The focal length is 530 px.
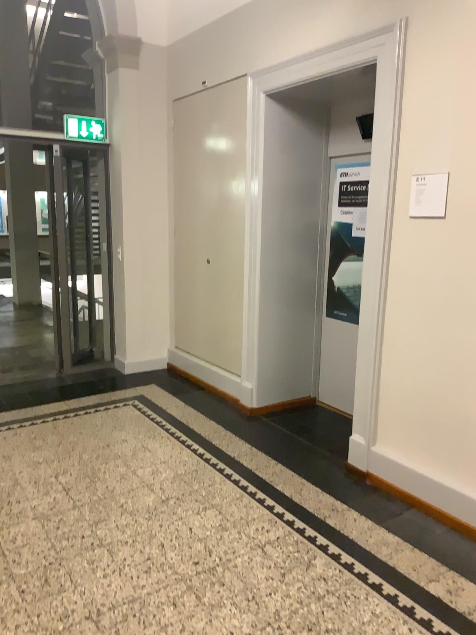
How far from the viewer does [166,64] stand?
4.82 m

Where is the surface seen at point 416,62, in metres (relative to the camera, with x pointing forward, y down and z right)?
(2.64, -1.25, 0.90)

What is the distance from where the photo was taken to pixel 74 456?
3295 millimetres

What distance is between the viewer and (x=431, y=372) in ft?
8.95

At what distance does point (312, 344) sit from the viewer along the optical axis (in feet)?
14.4

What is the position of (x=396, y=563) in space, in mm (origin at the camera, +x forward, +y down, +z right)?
(2348, 1125, 712)

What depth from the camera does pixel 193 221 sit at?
4688 millimetres

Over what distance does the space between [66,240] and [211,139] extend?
1654mm

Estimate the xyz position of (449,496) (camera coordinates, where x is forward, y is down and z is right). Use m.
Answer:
(2.65, 0.93, 1.06)

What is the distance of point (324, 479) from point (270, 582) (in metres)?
0.95

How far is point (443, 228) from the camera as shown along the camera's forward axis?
2.59 metres

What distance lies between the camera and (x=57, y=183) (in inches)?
186

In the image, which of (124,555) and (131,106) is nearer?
(124,555)

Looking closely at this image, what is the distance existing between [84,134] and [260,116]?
1.84 metres

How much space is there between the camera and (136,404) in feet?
14.0

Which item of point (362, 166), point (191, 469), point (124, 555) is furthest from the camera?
point (362, 166)

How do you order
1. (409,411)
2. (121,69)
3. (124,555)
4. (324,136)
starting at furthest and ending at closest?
(121,69)
(324,136)
(409,411)
(124,555)

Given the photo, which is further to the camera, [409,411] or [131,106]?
[131,106]

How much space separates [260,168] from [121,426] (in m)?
2.10

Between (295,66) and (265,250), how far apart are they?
123 cm

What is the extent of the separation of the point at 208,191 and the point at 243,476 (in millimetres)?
2385

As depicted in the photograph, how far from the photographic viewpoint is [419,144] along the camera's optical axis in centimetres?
268

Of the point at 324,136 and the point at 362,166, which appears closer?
the point at 362,166
